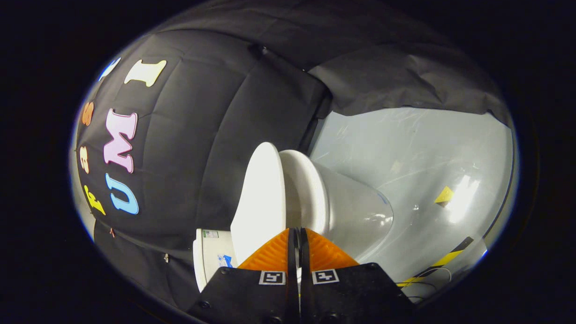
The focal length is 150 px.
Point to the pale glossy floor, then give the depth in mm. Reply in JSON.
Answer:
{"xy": [414, 148], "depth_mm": 407}

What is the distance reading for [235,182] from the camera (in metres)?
0.896

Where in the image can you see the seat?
(306, 189)

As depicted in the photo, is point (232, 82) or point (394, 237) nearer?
point (394, 237)

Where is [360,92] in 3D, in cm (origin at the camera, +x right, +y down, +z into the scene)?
(38.4, -44.1, 66.7)

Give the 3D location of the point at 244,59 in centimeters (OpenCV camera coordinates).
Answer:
(-24.2, -62.8, 59.2)

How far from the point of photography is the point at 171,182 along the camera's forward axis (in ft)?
2.202

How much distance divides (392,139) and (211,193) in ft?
3.352

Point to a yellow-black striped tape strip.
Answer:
(437,263)

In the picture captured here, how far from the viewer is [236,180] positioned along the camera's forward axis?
0.893 metres

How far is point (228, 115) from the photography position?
711mm

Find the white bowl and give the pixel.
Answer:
[360,212]

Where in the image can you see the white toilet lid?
(259, 200)

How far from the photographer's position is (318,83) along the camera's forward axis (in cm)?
87.6

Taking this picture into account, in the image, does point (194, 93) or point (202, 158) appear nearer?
point (194, 93)

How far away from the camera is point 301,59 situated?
2.185 feet

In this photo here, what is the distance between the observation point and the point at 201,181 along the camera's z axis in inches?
30.47

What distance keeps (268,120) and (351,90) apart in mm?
522

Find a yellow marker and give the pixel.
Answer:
(445, 195)

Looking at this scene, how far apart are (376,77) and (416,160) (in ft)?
1.598

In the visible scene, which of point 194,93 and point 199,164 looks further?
point 199,164

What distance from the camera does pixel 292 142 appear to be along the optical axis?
989 millimetres

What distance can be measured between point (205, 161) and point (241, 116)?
0.342 metres
